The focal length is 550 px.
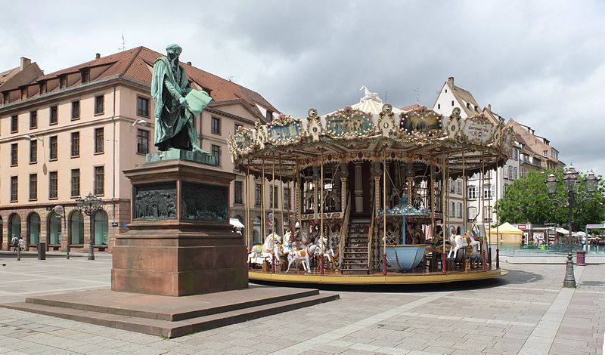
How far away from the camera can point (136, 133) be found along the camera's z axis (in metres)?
44.7

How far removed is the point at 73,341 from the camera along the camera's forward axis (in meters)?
8.69

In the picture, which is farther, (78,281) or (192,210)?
(78,281)

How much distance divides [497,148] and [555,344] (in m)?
11.6

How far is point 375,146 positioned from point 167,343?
12034 mm

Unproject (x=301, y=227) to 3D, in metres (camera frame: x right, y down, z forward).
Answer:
(-0.05, 2.02, 22.03)

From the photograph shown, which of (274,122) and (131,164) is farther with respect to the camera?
(131,164)

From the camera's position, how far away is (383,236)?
2011 cm

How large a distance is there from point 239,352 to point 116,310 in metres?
3.28

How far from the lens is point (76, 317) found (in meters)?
10.3

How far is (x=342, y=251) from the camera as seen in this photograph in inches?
776

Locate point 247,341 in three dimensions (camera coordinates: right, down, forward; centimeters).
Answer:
(-89, 265, 888)

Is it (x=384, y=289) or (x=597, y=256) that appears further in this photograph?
(x=597, y=256)

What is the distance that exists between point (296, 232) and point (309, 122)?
20.7ft

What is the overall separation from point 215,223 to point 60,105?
4009 cm

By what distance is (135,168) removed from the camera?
13000 mm

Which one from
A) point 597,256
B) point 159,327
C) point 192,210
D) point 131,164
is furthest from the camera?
point 131,164

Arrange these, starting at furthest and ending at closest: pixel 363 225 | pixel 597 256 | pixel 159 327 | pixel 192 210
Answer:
pixel 597 256, pixel 363 225, pixel 192 210, pixel 159 327

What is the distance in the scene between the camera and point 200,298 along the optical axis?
11.3m

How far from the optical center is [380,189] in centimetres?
2144

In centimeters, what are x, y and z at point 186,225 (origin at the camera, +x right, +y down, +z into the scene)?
(-255, 105, 1202)

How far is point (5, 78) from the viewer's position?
58750mm

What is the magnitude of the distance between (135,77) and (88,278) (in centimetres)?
2743
